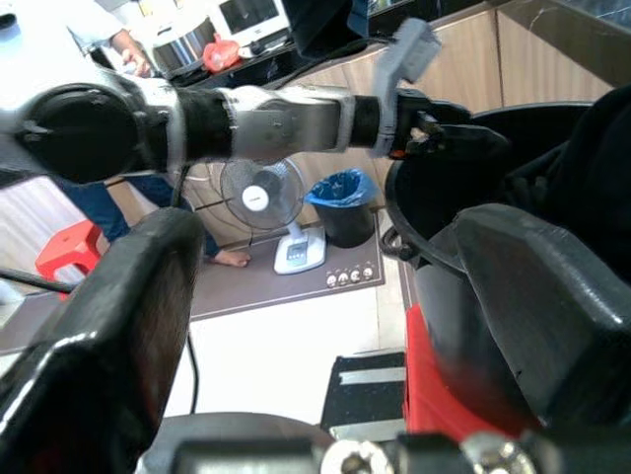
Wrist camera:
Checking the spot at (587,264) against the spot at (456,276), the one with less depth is the spot at (587,264).
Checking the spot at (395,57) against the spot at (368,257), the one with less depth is the spot at (395,57).
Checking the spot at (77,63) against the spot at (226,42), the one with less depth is the spot at (77,63).
